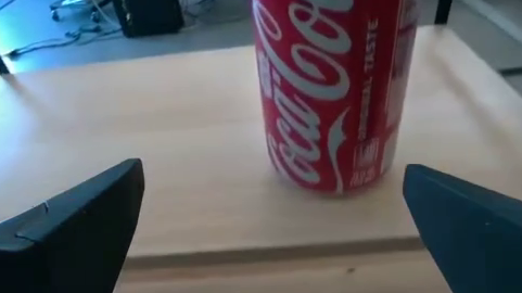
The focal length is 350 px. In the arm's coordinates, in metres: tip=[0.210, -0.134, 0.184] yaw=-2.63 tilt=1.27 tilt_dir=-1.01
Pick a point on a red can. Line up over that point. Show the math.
Red can: at (340, 58)
Where the gripper would land: (296, 279)
Error right in the image ≈ 0.025 m
Error up in the image ≈ 0.036 m
Image right, in the arm's axes = (cos(yaw), sin(yaw)) = (cos(-2.63), sin(-2.63)) = (-0.872, -0.490)
Image up, in the arm's axes = (-sin(yaw), cos(yaw)) = (0.490, -0.872)
Move = error right × image right + error up × image up = 0.025 × (-0.872, -0.490) + 0.036 × (0.490, -0.872) = (-0.004, -0.044) m
Target = tip + move = (0.210, -0.134) + (-0.004, -0.044) = (0.206, -0.178) m
Length of the move = √((-0.004)² + (-0.044)²) = 0.044 m
Lined up to begin with (within 0.02 m)? 0.044 ≥ 0.02, so no
